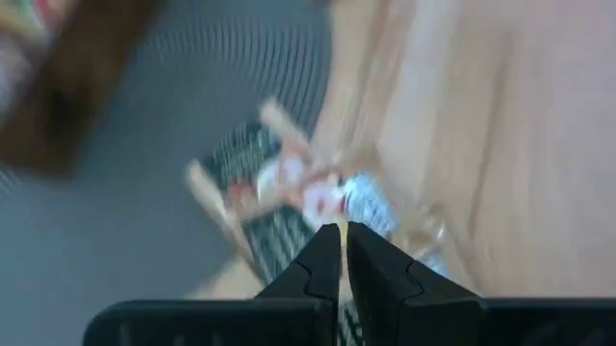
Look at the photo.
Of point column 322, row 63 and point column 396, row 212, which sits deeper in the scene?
point column 322, row 63

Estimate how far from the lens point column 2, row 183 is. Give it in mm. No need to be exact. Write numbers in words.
two hundred thirty millimetres

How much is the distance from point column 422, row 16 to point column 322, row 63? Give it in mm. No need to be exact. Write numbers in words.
sixty-one millimetres

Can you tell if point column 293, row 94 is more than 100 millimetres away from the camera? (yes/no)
yes

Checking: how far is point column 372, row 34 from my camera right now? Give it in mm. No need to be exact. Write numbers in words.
one hundred eighty millimetres

